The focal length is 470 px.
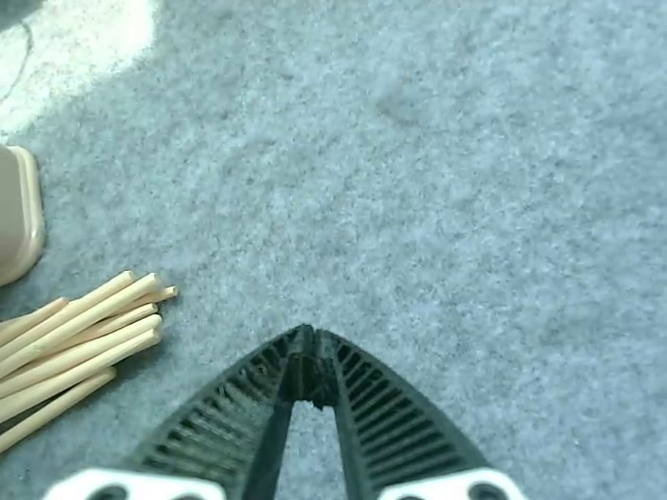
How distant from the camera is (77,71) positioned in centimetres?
24.5

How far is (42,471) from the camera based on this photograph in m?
0.17

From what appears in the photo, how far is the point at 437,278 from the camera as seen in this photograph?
0.16 metres

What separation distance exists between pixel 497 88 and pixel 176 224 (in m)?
0.14

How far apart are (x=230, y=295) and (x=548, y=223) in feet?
0.39

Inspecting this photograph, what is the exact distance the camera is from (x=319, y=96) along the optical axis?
0.20 metres

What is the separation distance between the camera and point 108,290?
18.5 centimetres

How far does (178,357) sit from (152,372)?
0.45 inches

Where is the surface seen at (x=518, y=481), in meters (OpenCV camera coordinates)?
(0.050, 0.067, 0.137)

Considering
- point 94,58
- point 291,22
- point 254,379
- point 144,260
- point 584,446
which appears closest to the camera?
point 254,379

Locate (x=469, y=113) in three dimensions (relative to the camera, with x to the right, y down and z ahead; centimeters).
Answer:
(4.8, -5.3, 18.2)

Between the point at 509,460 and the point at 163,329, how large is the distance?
0.13 meters

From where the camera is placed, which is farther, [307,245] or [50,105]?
[50,105]

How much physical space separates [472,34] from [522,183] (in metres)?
0.07

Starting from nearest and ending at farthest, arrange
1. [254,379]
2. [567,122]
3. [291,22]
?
[254,379], [567,122], [291,22]

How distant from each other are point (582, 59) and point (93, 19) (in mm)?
247

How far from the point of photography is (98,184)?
215 millimetres

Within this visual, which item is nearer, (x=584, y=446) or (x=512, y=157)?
(x=584, y=446)

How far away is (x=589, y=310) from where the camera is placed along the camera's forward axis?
0.15m

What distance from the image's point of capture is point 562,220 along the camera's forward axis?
16.0 centimetres

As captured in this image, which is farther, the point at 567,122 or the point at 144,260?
the point at 144,260

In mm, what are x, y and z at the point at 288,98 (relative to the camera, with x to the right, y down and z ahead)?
(-25, -67, 206)

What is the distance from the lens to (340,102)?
0.651 ft
